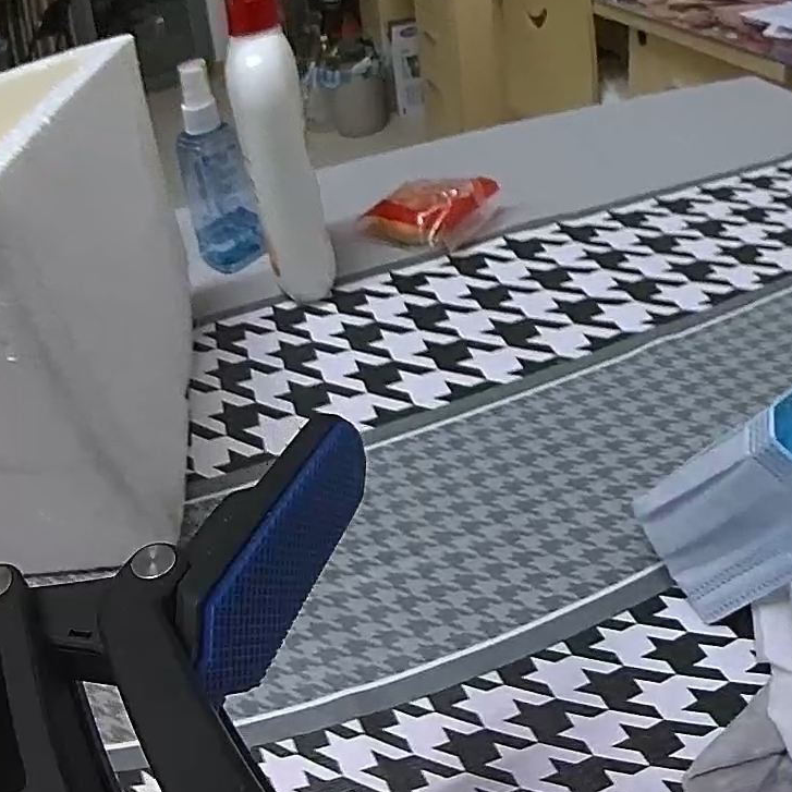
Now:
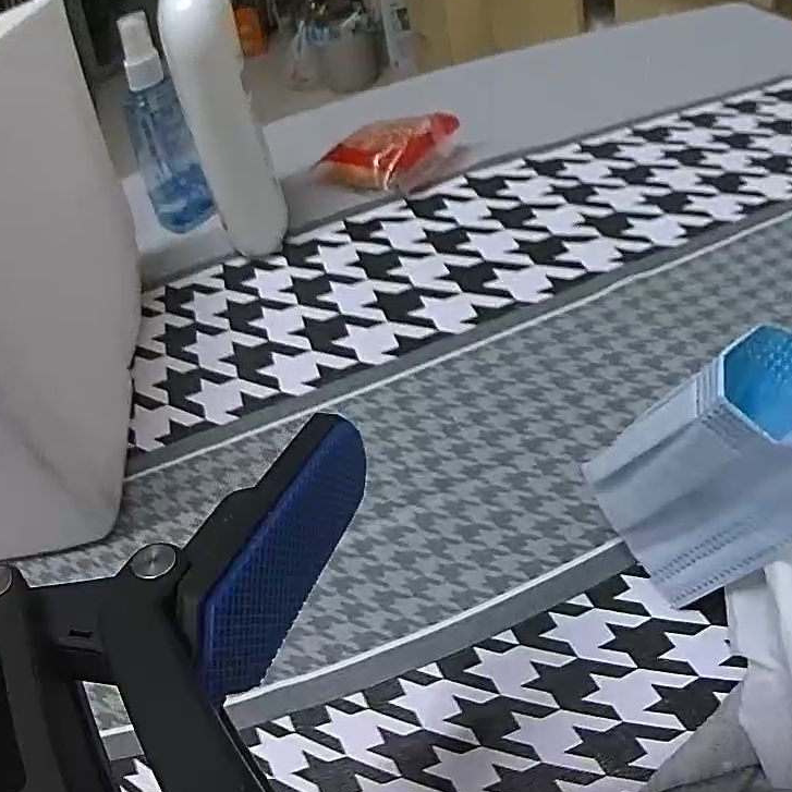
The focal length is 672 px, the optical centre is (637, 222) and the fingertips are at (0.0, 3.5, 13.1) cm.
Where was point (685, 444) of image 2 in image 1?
[735, 477]
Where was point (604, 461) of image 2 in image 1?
[656, 495]
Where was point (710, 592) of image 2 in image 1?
[740, 607]
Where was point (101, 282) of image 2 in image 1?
[160, 315]
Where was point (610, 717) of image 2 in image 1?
[652, 716]
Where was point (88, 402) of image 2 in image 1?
[154, 429]
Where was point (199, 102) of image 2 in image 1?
[265, 155]
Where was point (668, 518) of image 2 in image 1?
[711, 542]
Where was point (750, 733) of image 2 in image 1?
[777, 724]
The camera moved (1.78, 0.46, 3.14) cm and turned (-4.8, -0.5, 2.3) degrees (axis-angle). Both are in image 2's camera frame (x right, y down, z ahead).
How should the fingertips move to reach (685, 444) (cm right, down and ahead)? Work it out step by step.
Match in image 1: (735, 477)
Lens distortion: too large to triangulate
Estimated depth ≈ 12.2 cm
Right of the camera ≈ 0.9 cm
Down from the camera ≈ 4.2 cm
From the fingertips = (right, down, depth) - fingertips = (0.9, 4.2, 12.2) - (0.0, 3.5, 13.1) = (0.9, 0.7, -0.9) cm
Between the fingers? yes
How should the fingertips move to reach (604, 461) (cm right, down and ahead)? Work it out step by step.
Match in image 1: (656, 495)
Lens distortion: significant, but it mostly cancels in the depth
Corrected for the turn = (656, 495) rotated by (4.8, 0.5, -2.3) degrees = (671, 430)
Parallax in x = 671 - 604 = 67 px
Pixels from centre = 671 - 637 = 34 px
Depth = (focal length × move right - pixels from centre × move ahead) / parallax = (672 × 1.78 - 34 × 3.14) / 67 = (1196.16 - 106.76) / 67 = 1089.4 / 67 = 16.3 cm
Right of the camera ≈ -0.8 cm
Down from the camera ≈ 6.1 cm
From the fingertips = (right, down, depth) - fingertips = (-0.8, 6.1, 16.3) - (0.0, 3.5, 13.1) = (-0.8, 2.6, 3.2) cm
Between the fingers? no
